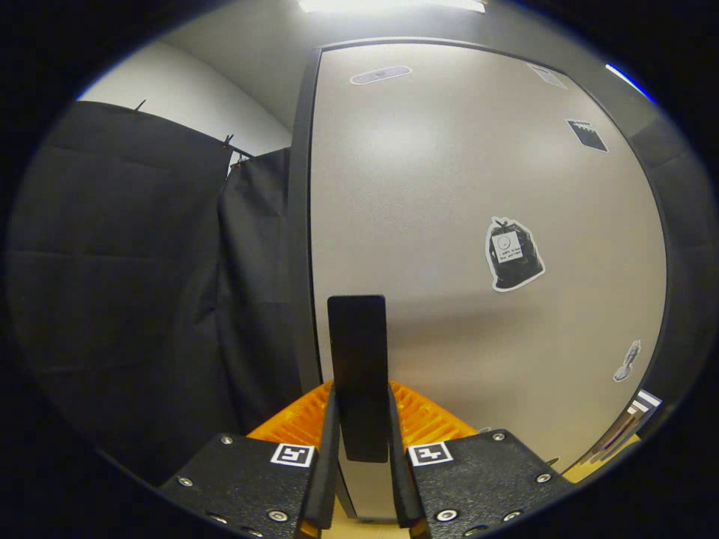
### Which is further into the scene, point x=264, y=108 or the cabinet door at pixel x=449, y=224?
point x=264, y=108

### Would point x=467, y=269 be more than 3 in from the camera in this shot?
yes

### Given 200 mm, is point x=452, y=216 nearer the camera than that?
yes

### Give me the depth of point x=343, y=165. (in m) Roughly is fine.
0.17 m

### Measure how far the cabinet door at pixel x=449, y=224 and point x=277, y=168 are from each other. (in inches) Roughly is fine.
39 in

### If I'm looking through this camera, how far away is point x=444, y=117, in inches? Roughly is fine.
6 in

